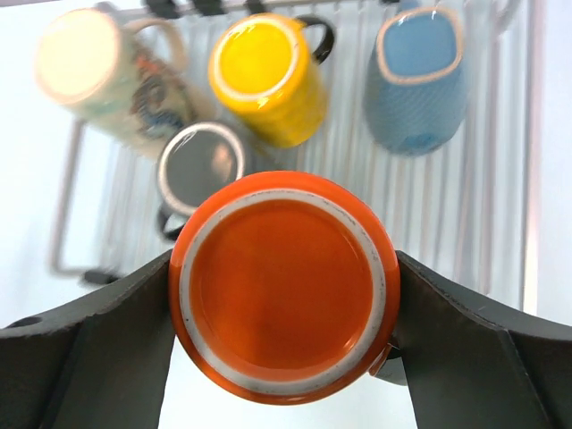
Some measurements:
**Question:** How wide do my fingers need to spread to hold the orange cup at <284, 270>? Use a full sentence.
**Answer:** The breadth of the orange cup at <284, 270> is about 3.0 inches.

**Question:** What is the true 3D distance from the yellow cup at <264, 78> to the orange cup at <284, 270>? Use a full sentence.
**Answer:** The vector from the yellow cup at <264, 78> to the orange cup at <284, 270> has a length of 7.5 inches.

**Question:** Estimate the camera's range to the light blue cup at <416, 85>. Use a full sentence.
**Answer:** In camera coordinates, the light blue cup at <416, 85> has a depth of 8.7 inches.

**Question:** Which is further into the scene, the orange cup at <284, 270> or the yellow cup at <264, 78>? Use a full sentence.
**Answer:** Between the orange cup at <284, 270> and the yellow cup at <264, 78>, the one lying at greater depth is the yellow cup.

